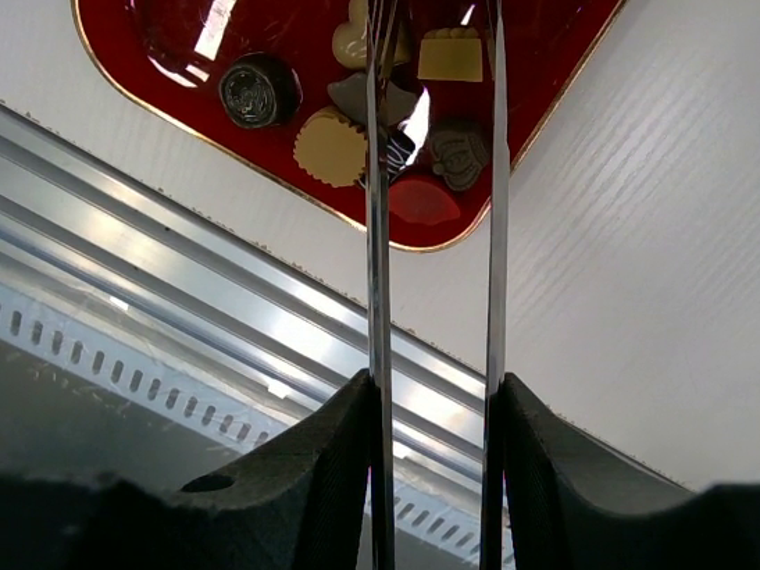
Input: Suppose the planner flips the frame vertically. Which side, right or left, holds the red tray near (131, 24)?
a) left
b) right
Output: a
Input: From the point of view of a person staring straight into this camera, is the red tray near (131, 24) toward their left or right?
a) left
b) right
Output: b
